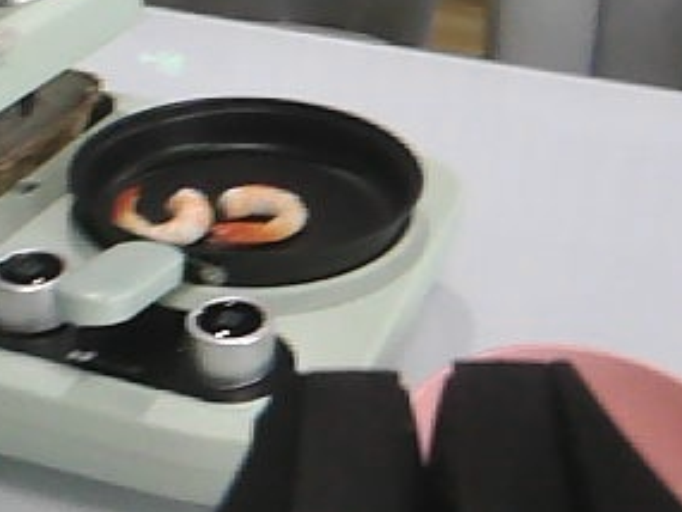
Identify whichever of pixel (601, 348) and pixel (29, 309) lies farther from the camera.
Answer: pixel (601, 348)
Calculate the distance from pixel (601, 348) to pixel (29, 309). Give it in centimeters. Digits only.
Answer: 27.7
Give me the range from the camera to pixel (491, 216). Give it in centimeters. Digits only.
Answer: 69.4
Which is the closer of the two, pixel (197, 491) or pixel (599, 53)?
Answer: pixel (197, 491)
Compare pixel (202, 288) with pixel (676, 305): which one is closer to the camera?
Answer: pixel (202, 288)
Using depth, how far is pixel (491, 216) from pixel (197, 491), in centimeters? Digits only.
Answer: 31.6
